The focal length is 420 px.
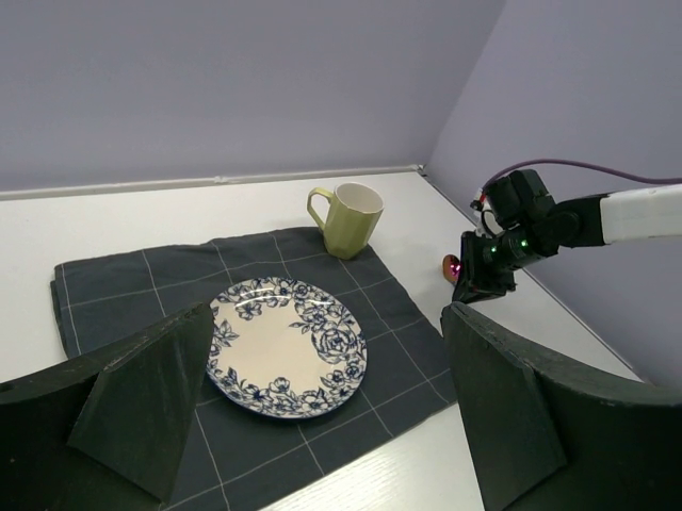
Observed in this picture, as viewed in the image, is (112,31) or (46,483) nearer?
(46,483)

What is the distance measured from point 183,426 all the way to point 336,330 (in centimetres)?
45.6

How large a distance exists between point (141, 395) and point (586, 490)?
93mm

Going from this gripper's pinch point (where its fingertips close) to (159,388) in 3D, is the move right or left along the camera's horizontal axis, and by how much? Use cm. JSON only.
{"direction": "left", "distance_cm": 4.2}

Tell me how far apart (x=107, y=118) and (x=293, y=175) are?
1.139 ft

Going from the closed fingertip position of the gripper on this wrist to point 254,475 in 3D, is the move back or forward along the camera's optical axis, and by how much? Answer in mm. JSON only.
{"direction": "forward", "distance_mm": 267}

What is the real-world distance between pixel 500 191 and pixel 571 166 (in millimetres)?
343

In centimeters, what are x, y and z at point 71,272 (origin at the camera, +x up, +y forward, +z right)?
(-1.3, 52.0, -34.3)

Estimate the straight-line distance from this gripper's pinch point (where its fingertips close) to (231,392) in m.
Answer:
0.356

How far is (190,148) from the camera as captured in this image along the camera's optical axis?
71.7 centimetres

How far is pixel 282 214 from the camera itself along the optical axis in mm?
745

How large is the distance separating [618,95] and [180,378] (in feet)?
2.784

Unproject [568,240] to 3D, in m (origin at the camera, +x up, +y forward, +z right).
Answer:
(0.026, 0.489, 0.265)

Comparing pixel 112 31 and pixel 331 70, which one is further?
pixel 331 70

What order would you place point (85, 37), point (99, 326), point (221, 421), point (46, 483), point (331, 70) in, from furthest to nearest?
point (331, 70) → point (85, 37) → point (99, 326) → point (221, 421) → point (46, 483)

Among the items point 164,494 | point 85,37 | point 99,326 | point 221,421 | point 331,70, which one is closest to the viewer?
point 164,494

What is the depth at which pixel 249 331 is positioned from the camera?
0.536 m

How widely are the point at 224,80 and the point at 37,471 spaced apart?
2.275 feet

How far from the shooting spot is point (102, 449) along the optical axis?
3.26 inches

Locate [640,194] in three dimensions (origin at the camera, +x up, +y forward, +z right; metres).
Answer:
(0.072, 0.438, 0.315)

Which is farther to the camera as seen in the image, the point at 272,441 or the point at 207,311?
the point at 272,441

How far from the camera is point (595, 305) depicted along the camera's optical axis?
80.4 centimetres

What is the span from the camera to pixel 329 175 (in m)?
0.903

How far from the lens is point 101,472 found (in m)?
0.082

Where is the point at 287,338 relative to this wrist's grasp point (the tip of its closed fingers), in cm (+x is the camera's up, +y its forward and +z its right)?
(-8.4, 39.6, -6.9)

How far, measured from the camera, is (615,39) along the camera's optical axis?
0.698 meters

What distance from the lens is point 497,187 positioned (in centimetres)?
55.9
